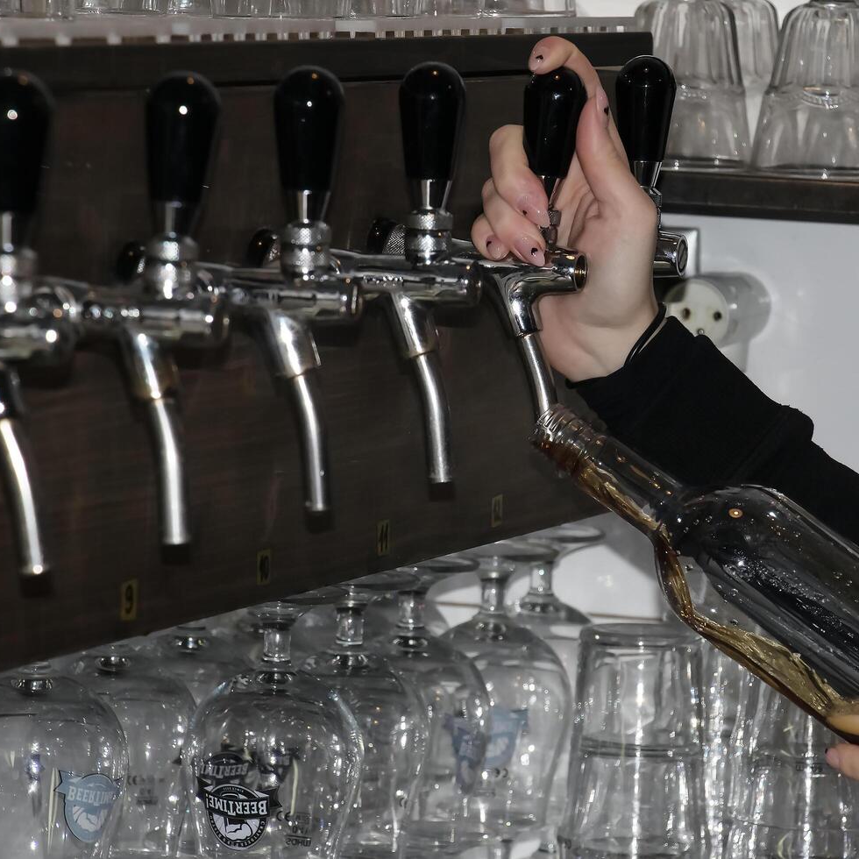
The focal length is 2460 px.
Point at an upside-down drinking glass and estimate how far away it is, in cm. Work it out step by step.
Location: (515, 699)
Opposite edges: (505, 541), (523, 834)
Size in pixels = √((523 − 505)² + (834 − 541)²) = 294 px
Actual size ≈ 19.0 cm
Depth = focal length × actual size ÷ size in pixels = 2460 × 19.0 ÷ 294 = 159.0 cm
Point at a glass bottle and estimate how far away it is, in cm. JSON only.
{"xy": [828, 622], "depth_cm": 122.6}
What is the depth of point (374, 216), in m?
1.214
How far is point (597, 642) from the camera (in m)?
1.518
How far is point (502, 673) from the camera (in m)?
1.582
